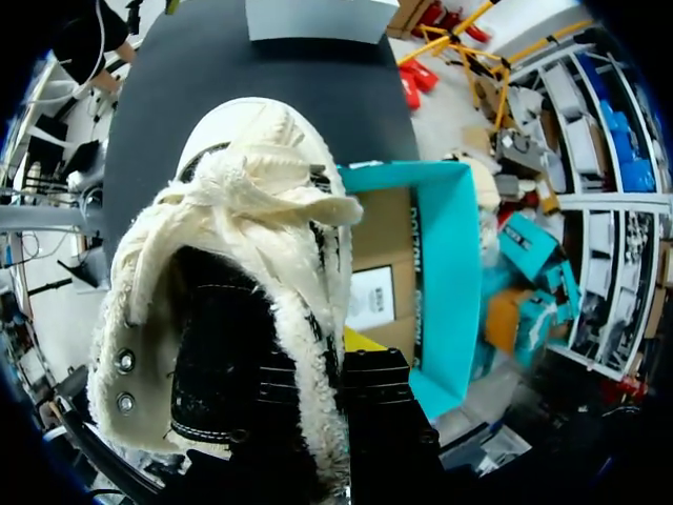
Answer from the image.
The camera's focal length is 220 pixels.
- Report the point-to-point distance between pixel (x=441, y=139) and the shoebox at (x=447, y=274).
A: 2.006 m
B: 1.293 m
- B
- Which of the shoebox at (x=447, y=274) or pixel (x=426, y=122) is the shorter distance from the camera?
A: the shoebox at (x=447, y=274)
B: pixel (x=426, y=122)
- A
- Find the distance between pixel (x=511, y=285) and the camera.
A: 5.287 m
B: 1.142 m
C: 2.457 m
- B
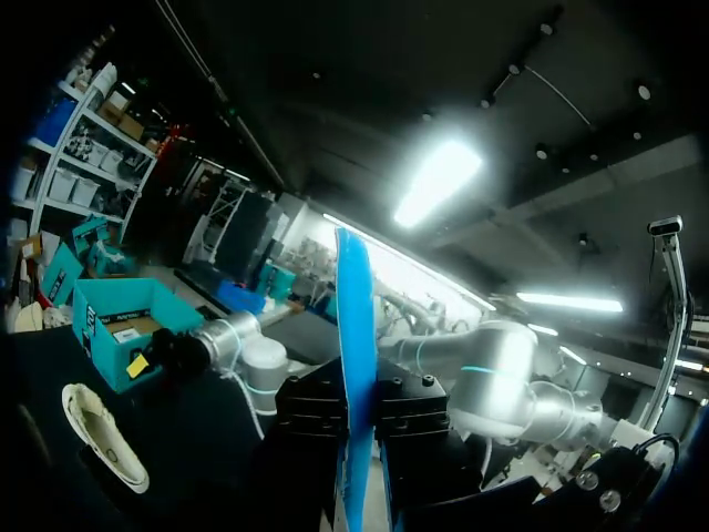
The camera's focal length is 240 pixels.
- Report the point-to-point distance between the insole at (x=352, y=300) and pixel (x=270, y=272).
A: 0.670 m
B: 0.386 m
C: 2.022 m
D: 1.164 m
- C
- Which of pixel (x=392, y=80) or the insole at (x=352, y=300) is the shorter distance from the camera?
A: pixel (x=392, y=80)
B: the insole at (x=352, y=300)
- B
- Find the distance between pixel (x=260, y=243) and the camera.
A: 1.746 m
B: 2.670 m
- A
